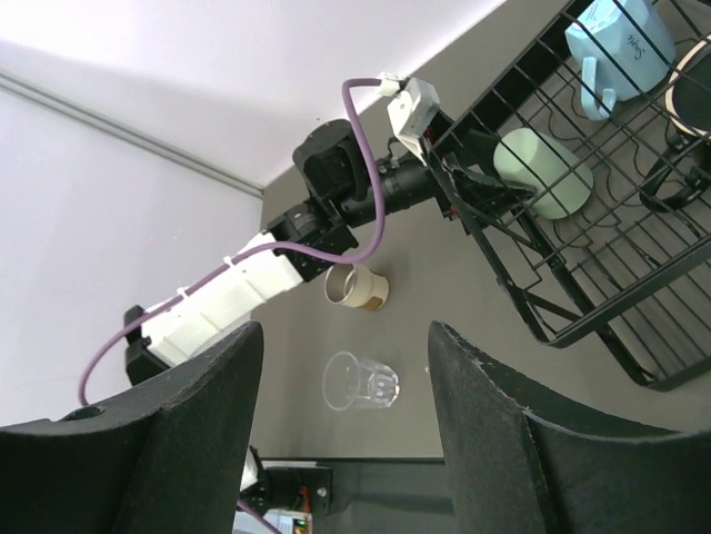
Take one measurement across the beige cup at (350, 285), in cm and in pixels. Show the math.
Real span ≈ 10.7 cm
Opposite edges: (326, 281), (388, 291)
Span in pixels = sqrt((388 - 326)^2 + (291 - 281)^2) = 63 px
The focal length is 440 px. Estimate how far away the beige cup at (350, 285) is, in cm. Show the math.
Distance = focal length * real span / span in pixels = 440 * 10.7 / 63 = 74.7 cm
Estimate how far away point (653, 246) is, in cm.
44.7
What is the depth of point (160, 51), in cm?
86.1
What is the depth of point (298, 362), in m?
0.881
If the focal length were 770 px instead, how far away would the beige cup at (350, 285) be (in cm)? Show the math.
Distance = focal length * real span / span in pixels = 770 * 10.7 / 63 = 130.8 cm
